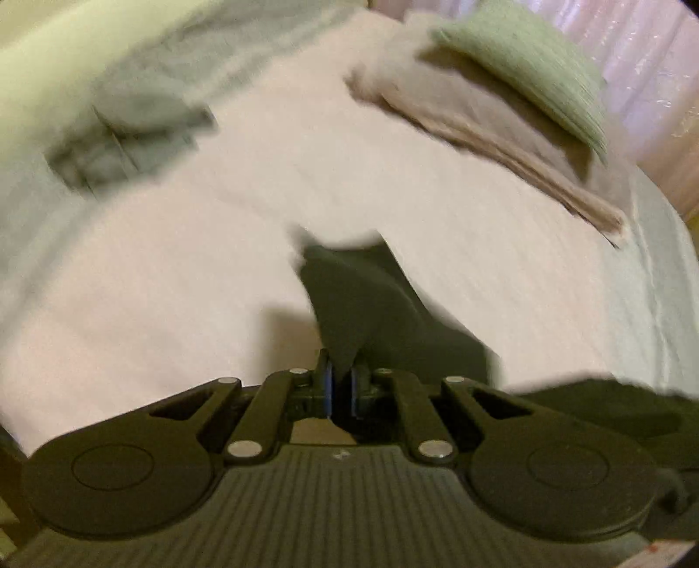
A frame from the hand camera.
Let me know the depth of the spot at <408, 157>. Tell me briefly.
That's 0.530 metres.
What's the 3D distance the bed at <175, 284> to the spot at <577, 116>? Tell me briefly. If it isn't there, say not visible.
Somewhere around 0.748 metres.
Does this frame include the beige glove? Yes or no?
No
